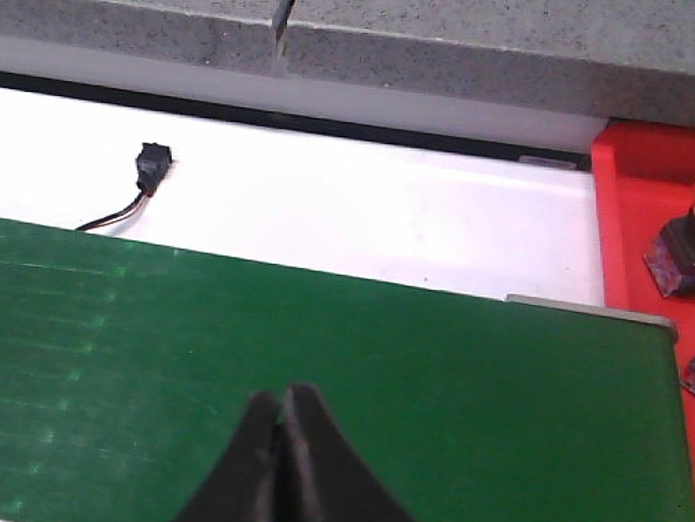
**To put the red tray at (x=647, y=164) dead centre, is aiming the camera a bit more to the right the correct fix?**
yes

**After turning this image 90 degrees to the left, is the red tray at (x=647, y=164) in the bottom or top half?**
top

